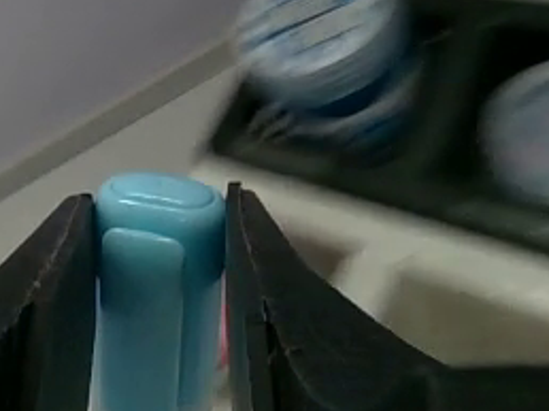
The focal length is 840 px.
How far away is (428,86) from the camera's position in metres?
0.349

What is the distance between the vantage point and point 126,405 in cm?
16.5

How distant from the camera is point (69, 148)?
591mm

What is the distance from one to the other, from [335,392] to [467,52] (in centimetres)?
29.7

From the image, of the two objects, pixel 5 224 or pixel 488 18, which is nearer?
pixel 488 18

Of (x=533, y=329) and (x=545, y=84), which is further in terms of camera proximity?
(x=545, y=84)

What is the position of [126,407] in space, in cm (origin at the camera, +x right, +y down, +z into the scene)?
(-2.9, 3.8, 16.5)

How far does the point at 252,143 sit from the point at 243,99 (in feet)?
0.083

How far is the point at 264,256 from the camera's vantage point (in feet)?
0.372

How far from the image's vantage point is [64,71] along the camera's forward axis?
0.570 meters

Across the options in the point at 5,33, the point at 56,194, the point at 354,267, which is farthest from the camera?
the point at 56,194

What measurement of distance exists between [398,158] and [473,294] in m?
0.061

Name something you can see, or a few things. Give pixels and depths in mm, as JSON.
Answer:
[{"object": "blue-capped marker", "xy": [156, 224], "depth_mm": 149}]

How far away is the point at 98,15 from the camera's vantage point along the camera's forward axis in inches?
21.50

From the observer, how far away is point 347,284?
1.045ft

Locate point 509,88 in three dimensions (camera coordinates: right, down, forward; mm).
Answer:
(90, -46, 332)

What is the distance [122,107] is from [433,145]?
31.2 cm

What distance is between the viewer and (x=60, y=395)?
0.334 ft
